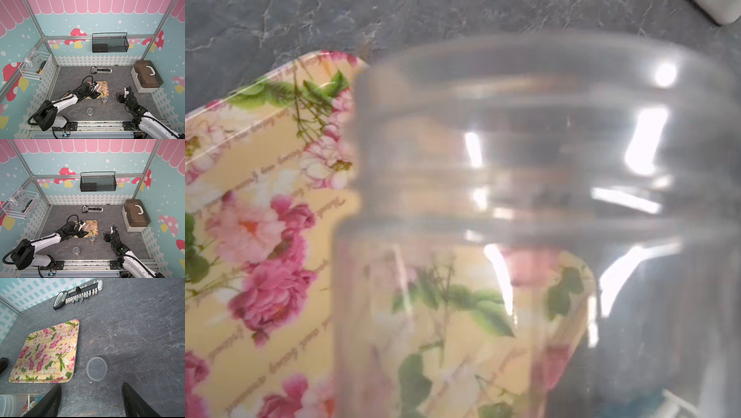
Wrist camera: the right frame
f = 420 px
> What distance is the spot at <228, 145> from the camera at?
Somewhere near 23.8 centimetres.
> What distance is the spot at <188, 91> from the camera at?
Somewhere near 25.4 centimetres.
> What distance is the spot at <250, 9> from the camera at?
Somewhere near 28.9 centimetres.
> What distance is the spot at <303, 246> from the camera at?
Somewhere near 21.9 centimetres.
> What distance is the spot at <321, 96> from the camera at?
Somewhere near 26.6 centimetres.
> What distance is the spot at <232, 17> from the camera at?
Somewhere near 28.3 centimetres.
